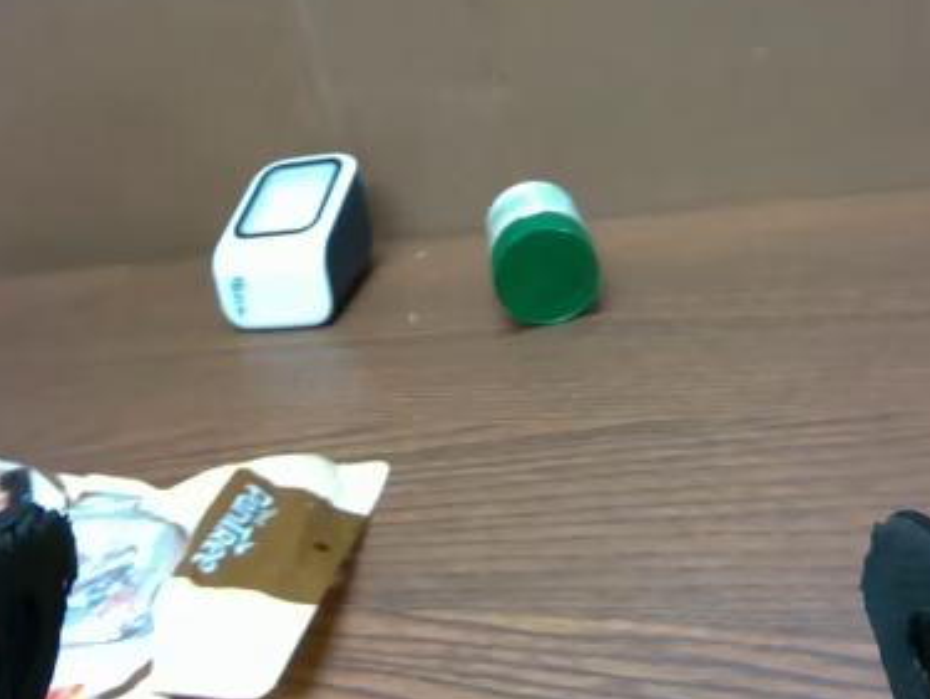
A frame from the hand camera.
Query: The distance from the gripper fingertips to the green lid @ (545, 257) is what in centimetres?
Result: It's 39.7 cm.
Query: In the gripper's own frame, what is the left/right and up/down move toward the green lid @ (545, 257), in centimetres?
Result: Move 3.4 cm to the right and 13.4 cm down.
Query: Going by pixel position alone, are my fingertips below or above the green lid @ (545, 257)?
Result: The fingertips appear below the green lid @ (545, 257) in the picture.
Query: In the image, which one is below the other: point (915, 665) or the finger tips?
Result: In the image, point (915, 665) is below the finger tips.
